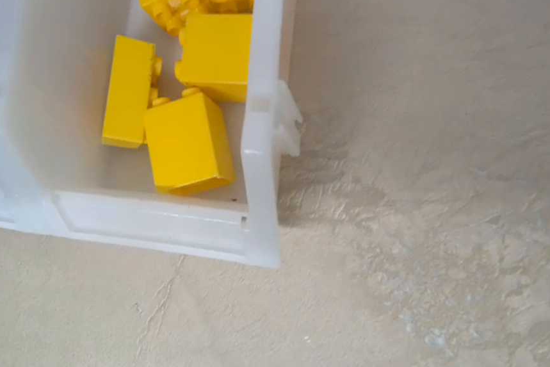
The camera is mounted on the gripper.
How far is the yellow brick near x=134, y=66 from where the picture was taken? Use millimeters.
217
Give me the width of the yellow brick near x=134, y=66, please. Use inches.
0.9
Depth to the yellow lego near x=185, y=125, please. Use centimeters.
20.6
